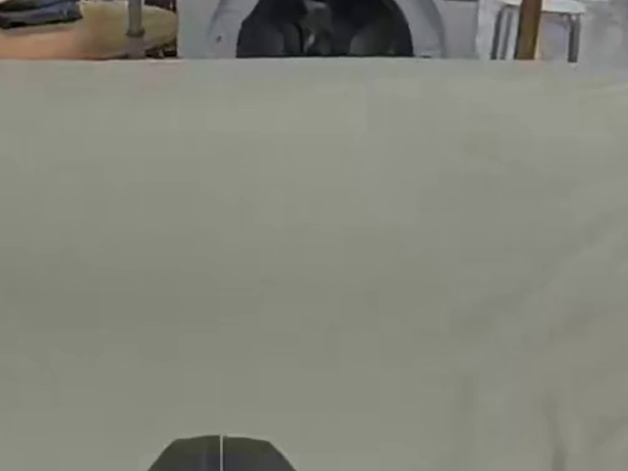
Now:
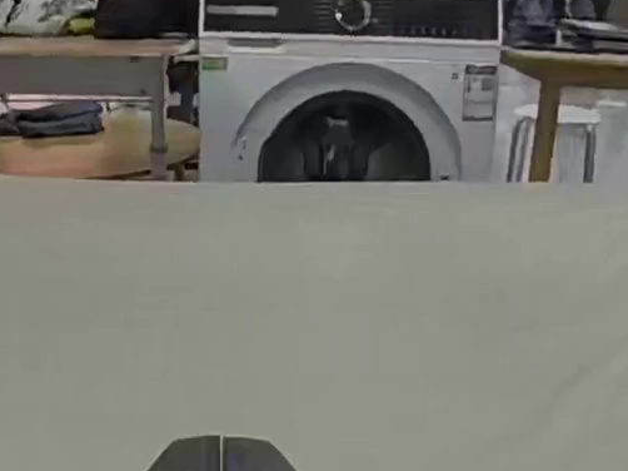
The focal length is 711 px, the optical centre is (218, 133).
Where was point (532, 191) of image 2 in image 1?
[518, 69]
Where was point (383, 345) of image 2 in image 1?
[367, 214]
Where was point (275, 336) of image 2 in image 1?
[255, 205]
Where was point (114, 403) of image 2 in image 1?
[88, 275]
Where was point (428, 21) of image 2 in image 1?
out of view
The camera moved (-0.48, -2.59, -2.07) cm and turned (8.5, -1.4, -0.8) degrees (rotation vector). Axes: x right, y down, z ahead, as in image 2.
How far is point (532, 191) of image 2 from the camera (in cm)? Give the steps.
In image 1: (518, 69)
Lens distortion: too large to triangulate
Depth by eye ≈ 96.2 cm
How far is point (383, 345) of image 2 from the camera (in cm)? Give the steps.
In image 1: (367, 214)
Lens distortion: too large to triangulate
Depth by eye ≈ 53.9 cm
